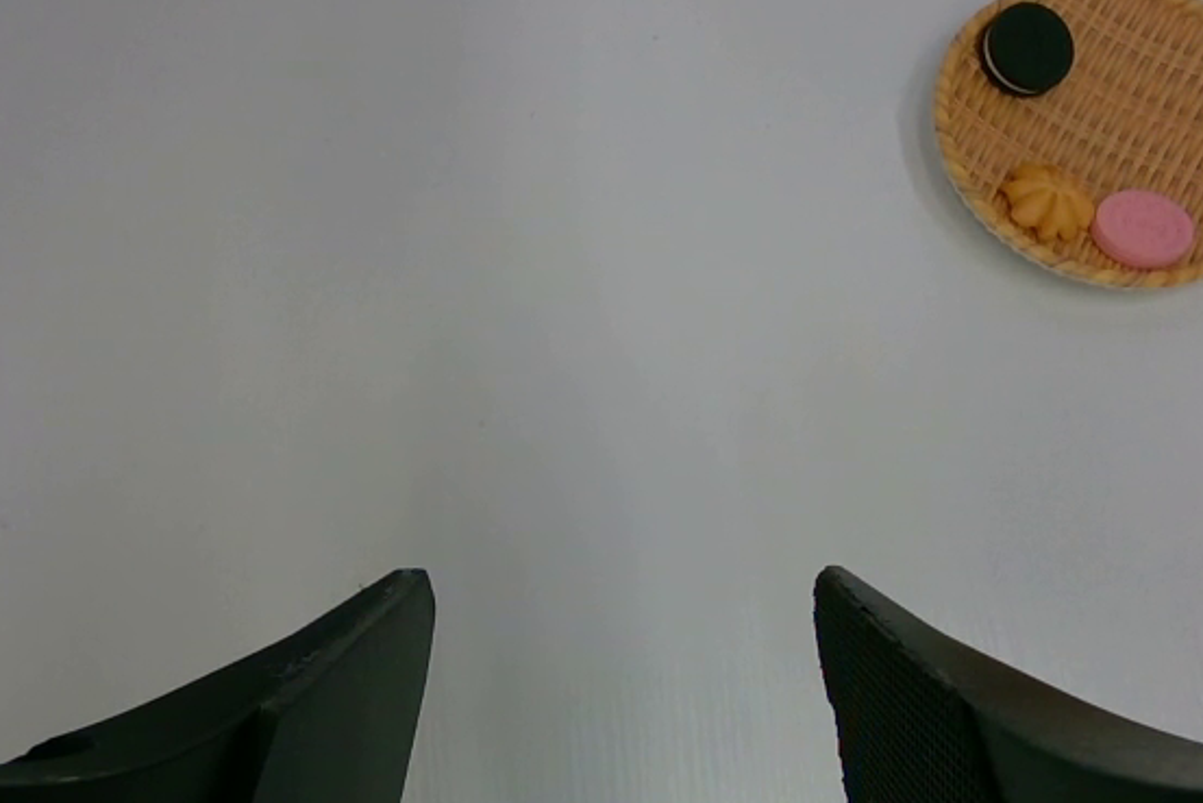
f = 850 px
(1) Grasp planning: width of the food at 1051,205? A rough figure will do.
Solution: 4 cm
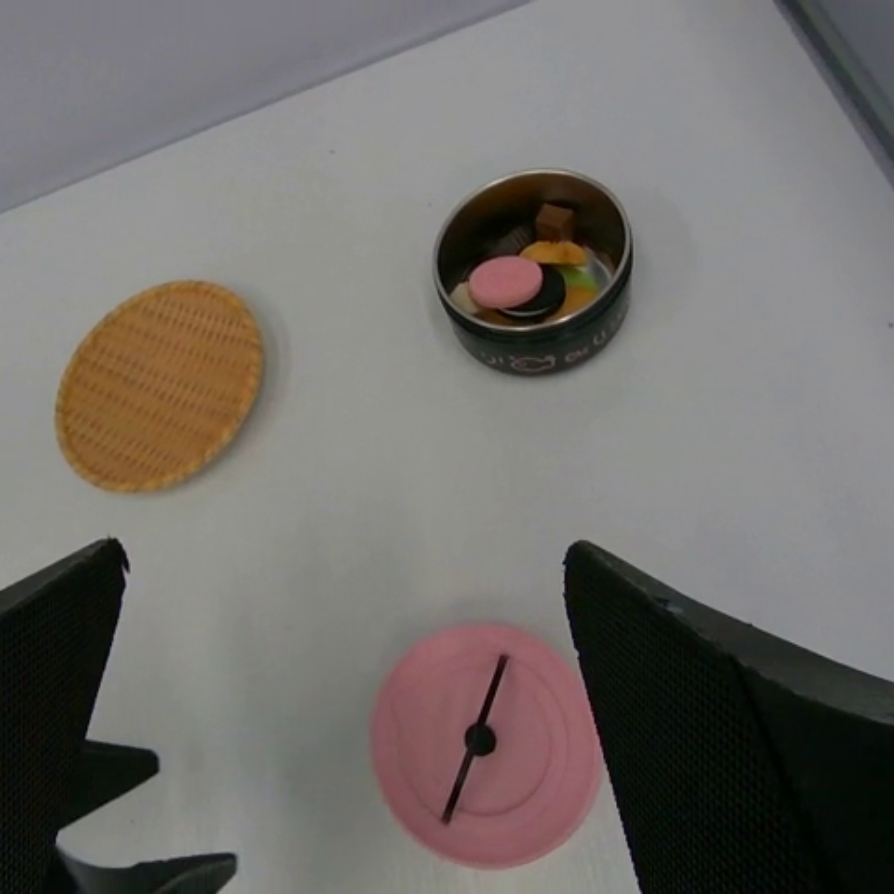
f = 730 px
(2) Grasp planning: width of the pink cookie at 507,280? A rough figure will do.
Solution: 4 cm
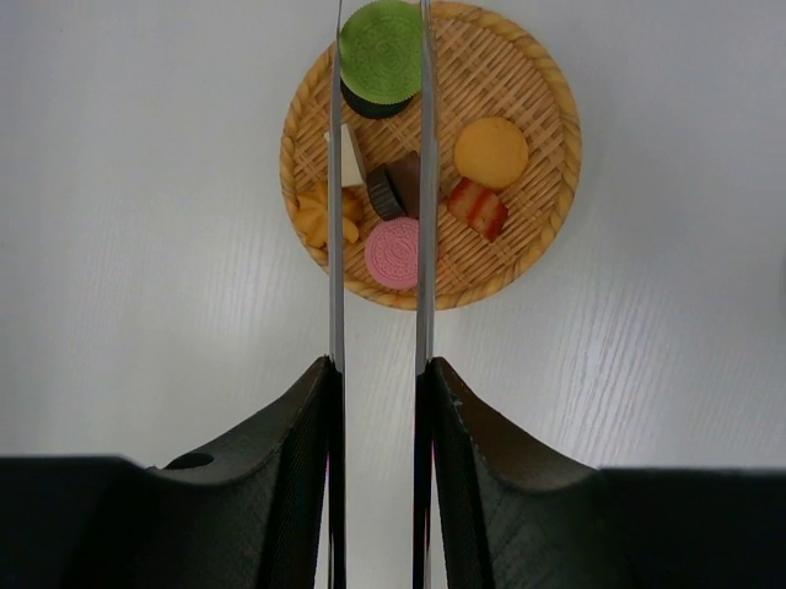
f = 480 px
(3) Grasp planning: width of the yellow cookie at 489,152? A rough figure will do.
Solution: 4 cm
